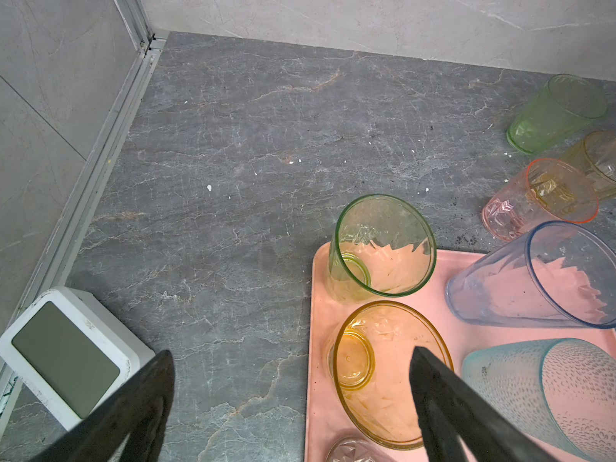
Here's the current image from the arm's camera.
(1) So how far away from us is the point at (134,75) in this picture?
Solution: 48.8 cm.
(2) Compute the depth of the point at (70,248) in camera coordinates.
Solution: 33.8 cm or so.
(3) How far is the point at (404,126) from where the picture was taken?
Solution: 45.4 cm from the camera.
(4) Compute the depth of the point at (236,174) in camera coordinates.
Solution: 38.7 cm from the camera.
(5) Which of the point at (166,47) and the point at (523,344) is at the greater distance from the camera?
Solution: The more distant is the point at (166,47).
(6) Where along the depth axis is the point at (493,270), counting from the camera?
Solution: Depth: 26.2 cm.
